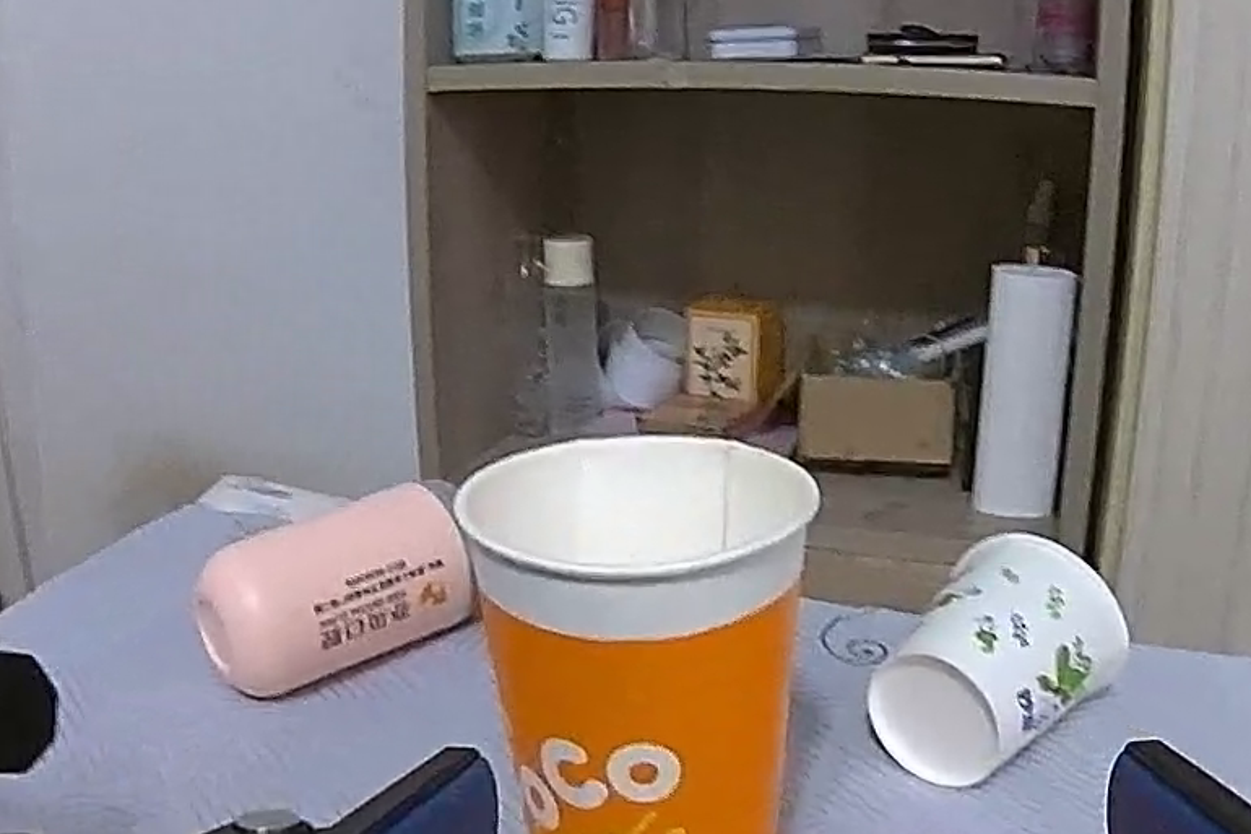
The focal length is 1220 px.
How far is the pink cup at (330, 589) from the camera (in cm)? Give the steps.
Real size ≈ 6.0 cm
Edge pixels: (303, 518), (361, 667)
Apparent size = √((361 - 303)² + (667 - 518)²) = 160 px
Distance = focal length × real size / apparent size = 1220 × 6.0 / 160 = 45.8 cm
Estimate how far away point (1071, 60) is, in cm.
90.0
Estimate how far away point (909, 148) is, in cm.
99.7
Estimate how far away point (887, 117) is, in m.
0.991
